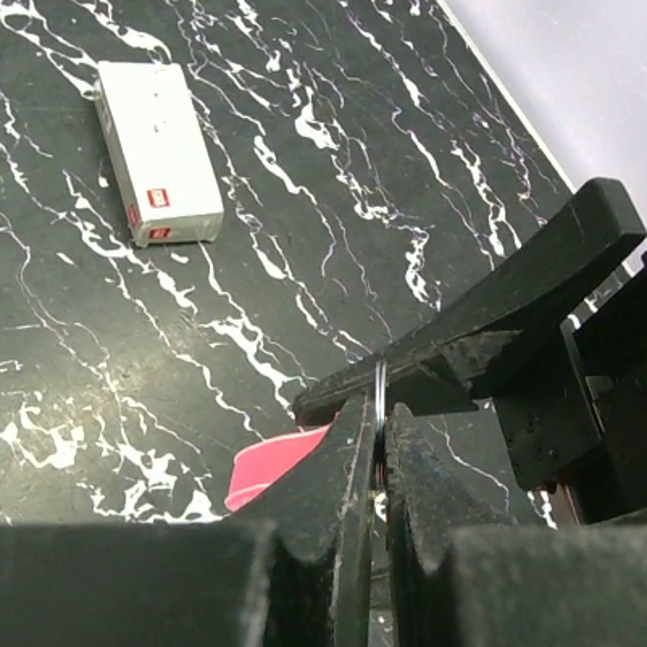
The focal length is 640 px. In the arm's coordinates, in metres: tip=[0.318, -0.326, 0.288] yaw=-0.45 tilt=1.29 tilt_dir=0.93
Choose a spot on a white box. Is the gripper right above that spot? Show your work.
White box: at (149, 121)
Going straight down, the gripper lands at: (135, 501)
Error right in the picture: about -0.031 m (as if seen from straight overhead; perspective puts the point's pixel right of the landing spot)
Error up in the picture: about 0.228 m
Picture right, in the arm's axes = (cos(yaw), sin(yaw)) = (cos(-0.45), sin(-0.45)) = (0.900, -0.435)
Picture up, in the arm's axes = (-sin(yaw), cos(yaw)) = (0.435, 0.900)
Move = error right * picture right + error up * picture up = -0.031 * (0.900, -0.435) + 0.228 * (0.435, 0.900) = (0.071, 0.219) m
Goal = tip + move = (0.318, -0.326) + (0.071, 0.219) = (0.389, -0.107) m
Length of the move = sqrt(0.071^2 + 0.219^2) = 0.230 m
Lined up (within 0.02 m)? 0.230 >= 0.02, so no
